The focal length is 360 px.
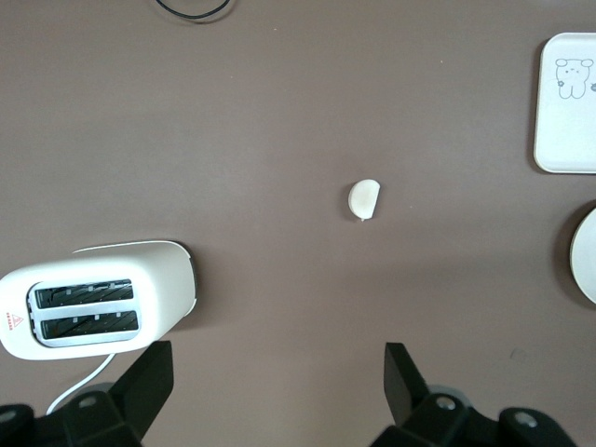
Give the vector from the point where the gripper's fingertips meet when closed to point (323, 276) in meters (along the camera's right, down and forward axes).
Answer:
(0.049, 0.021, 0.454)

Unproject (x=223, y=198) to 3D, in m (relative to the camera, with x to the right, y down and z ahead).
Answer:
(-0.131, -0.048, 0.609)

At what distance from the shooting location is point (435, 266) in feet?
2.02

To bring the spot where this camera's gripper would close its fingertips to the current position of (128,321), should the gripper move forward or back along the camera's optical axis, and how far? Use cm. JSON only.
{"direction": "forward", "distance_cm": 33.5}

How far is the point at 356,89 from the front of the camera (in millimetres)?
593

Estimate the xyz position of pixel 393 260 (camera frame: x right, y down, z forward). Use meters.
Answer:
(0.158, 0.056, 0.615)

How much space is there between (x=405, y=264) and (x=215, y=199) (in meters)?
0.34

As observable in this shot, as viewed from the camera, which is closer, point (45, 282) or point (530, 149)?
point (45, 282)

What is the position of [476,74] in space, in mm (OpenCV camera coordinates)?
(289, -251, 589)

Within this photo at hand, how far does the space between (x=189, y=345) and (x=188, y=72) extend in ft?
1.53

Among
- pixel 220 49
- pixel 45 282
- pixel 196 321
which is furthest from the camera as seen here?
pixel 196 321

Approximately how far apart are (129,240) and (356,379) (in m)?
0.46

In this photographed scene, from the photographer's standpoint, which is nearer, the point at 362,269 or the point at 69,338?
the point at 69,338

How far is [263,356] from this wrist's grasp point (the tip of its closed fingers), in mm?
497

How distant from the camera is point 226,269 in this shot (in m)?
0.62

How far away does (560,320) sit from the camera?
62.1cm

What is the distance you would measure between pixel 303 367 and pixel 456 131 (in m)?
0.48

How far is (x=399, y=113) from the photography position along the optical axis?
59.5cm

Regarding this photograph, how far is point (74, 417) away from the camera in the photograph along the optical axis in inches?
3.83

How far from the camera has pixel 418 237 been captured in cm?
61.1

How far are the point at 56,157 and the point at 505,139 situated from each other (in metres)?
0.76

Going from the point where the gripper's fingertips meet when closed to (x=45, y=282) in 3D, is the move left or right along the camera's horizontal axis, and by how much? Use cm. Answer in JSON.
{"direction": "left", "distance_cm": 32.6}

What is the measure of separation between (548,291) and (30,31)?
97.4cm

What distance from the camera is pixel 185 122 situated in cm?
59.9

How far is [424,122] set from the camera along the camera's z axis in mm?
596

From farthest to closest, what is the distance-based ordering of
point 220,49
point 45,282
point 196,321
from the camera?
point 196,321
point 220,49
point 45,282

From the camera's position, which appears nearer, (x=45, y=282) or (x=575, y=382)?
(x=45, y=282)
